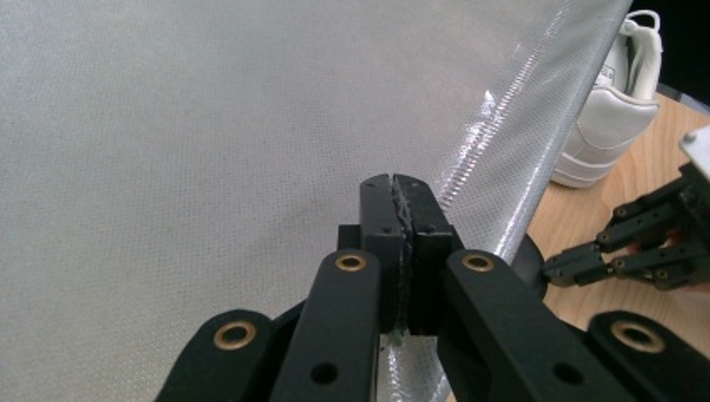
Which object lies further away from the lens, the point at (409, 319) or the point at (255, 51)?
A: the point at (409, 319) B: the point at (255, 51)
B
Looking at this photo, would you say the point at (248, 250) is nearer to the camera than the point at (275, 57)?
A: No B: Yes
B
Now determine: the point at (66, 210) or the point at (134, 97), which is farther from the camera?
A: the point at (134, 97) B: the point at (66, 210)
A
